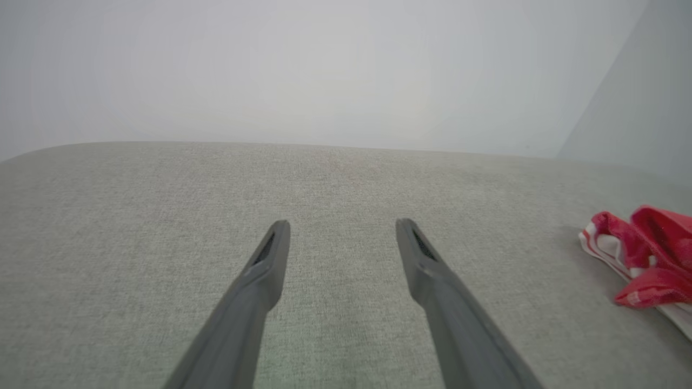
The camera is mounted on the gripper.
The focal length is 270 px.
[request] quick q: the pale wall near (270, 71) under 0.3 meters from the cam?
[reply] Nope
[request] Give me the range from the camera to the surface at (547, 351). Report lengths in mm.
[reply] 153 millimeters
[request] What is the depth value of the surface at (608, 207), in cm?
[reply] 29.9 centimeters
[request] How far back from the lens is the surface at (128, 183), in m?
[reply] 0.250 meters
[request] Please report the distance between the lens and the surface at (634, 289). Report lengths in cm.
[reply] 17.5 centimeters
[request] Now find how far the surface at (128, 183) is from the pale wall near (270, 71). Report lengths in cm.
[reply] 29.8 centimeters
